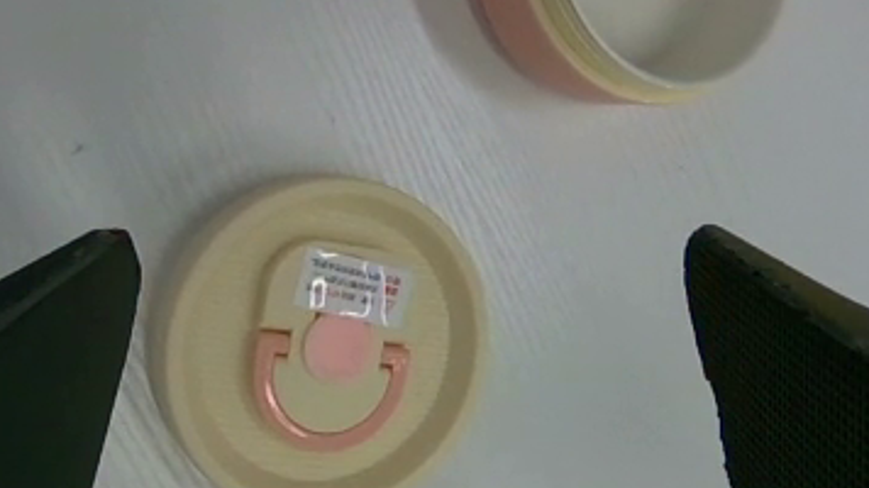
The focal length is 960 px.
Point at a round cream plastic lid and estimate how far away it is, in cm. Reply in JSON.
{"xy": [320, 323], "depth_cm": 31.5}
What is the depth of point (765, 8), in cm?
35.4
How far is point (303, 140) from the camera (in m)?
0.333
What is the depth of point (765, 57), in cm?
42.0
